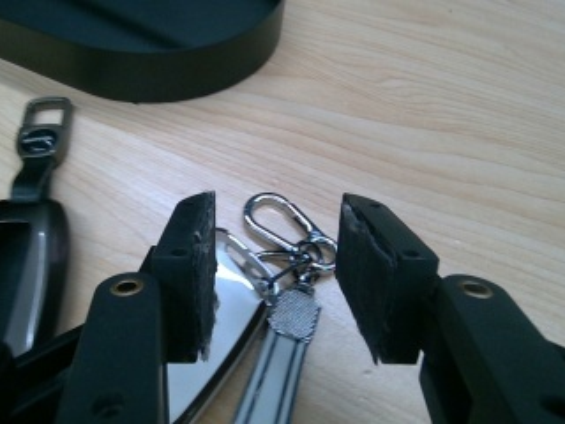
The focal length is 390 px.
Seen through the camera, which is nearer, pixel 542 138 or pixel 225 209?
pixel 225 209

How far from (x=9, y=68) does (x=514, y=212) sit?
0.865 feet

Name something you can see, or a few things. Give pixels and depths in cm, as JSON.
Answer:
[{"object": "small carabiner", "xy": [288, 239], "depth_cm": 16.0}, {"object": "fob", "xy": [6, 265], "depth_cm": 12.2}]

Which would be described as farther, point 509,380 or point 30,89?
point 30,89

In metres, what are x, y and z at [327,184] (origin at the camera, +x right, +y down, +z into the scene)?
(0.020, -0.013, 0.179)

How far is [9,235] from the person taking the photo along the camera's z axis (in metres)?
0.127

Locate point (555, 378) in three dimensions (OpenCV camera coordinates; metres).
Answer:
(0.035, 0.022, 0.053)

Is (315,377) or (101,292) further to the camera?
(315,377)

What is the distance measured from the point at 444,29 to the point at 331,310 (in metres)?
0.215

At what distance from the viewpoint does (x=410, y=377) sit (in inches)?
5.39

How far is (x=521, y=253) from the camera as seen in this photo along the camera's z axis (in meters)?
0.173

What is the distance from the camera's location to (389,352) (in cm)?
7.9

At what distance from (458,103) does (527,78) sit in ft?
0.185

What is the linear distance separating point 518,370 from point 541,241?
14.7 cm

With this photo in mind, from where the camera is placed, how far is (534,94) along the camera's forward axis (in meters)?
0.235

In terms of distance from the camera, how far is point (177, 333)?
2.93 inches

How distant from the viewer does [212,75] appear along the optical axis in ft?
0.623

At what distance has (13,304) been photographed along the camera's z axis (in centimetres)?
11.6
